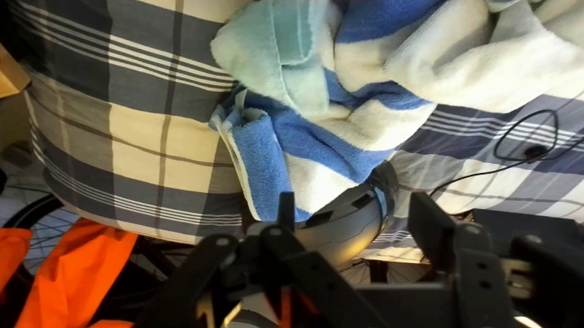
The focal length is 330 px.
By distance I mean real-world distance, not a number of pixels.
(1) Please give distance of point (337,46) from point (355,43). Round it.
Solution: 2 cm
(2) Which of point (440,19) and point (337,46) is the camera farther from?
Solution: point (337,46)
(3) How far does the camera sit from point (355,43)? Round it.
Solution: 38 cm
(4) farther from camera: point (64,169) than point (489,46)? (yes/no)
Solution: yes
